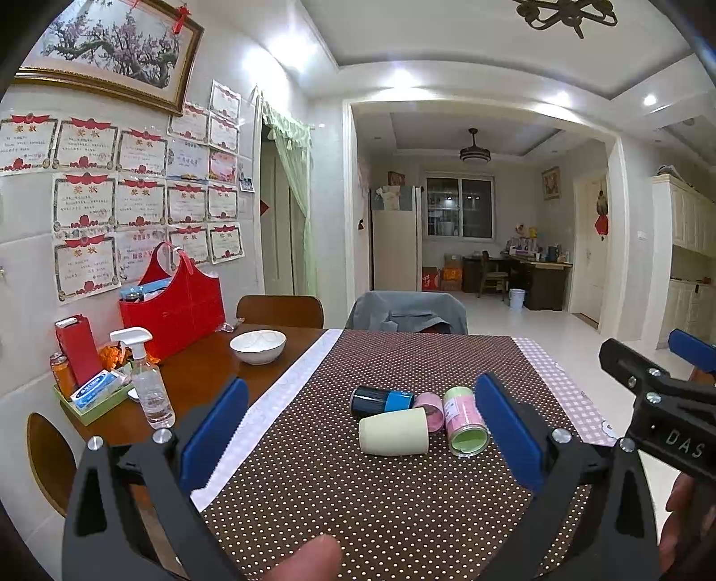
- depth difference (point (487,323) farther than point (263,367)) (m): 2.43
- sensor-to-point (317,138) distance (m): 2.37
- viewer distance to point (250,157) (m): 1.48
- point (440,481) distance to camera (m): 0.34
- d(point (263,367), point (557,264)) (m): 4.17
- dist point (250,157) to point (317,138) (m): 1.16
